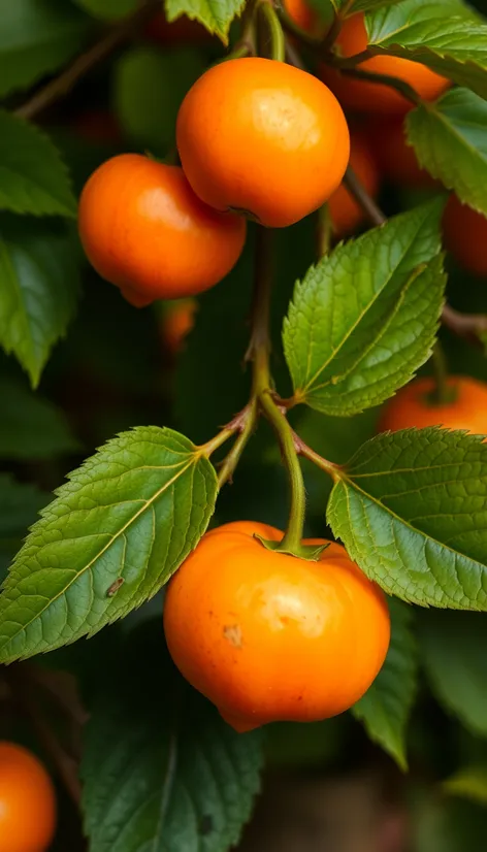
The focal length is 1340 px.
Q: How wide does the green leaf seen at 366,315 measure, in centimeters? Answer in JSON.
A: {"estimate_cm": 4.9}
Q: How long is it, the green stem seen at 292,474, in centimeters? Answer in JSON.
A: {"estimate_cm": 5.2}
Q: Width across the ripe orange fruit seen at 273,628, please. Answer in centimeters. Answer in JSON.
A: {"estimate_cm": 6.6}
Q: How distant is the ripe orange fruit seen at 273,628 from the green leaf seen at 366,315, in centimeters? Answer in JSON.
A: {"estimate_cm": 12.2}
Q: What length does the green leaf seen at 366,315 have, in centimeters? Answer in JSON.
A: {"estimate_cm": 8.1}
